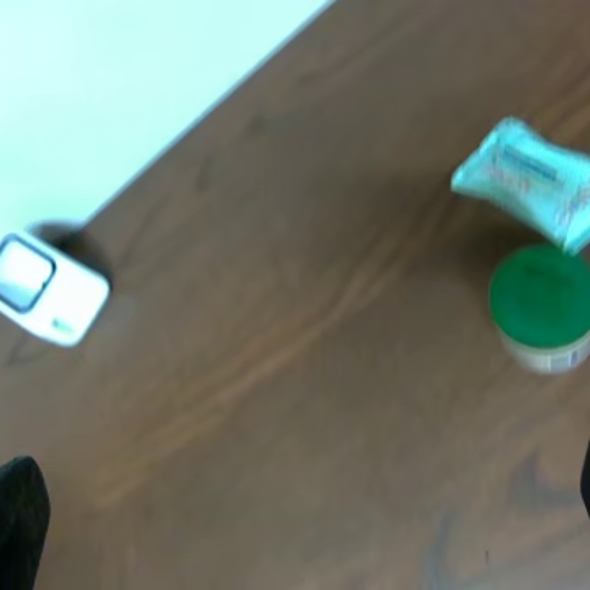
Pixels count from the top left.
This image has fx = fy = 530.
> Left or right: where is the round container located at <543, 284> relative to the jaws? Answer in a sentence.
For alignment with the round container located at <543, 284>, the direction of travel is right.
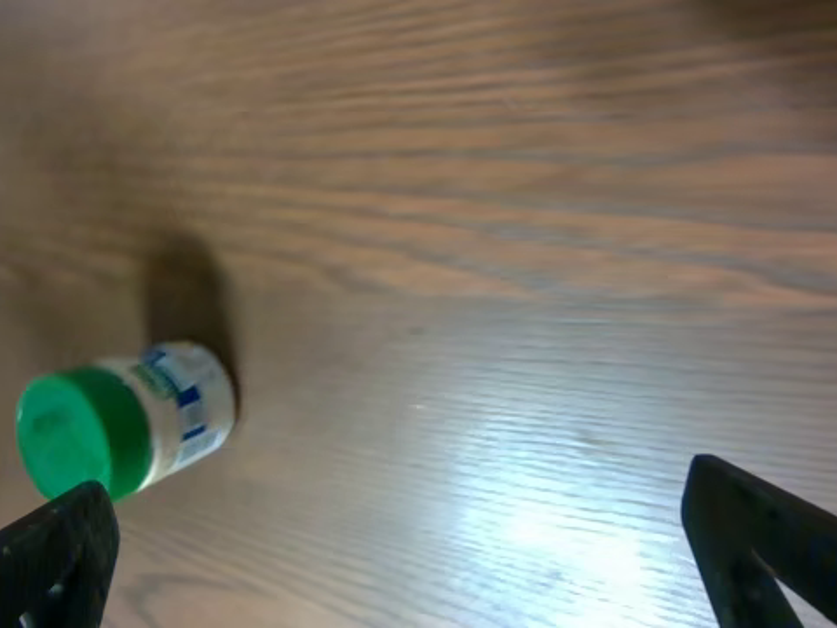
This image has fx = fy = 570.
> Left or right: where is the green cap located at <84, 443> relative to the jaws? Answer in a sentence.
For alignment with the green cap located at <84, 443>, the direction of travel is left.
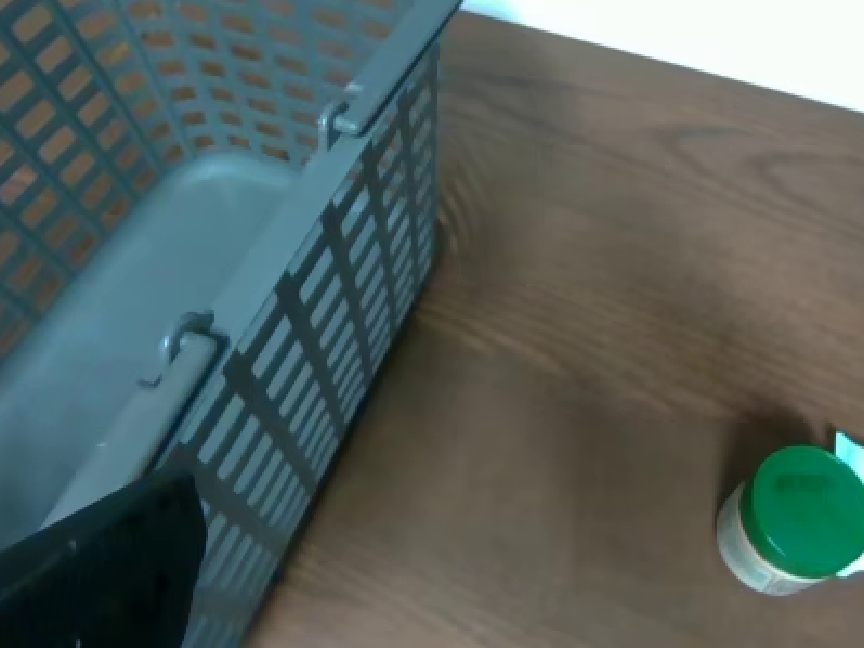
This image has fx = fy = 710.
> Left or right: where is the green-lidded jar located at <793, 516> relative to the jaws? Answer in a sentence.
For alignment with the green-lidded jar located at <793, 516>, the direction of travel is right.
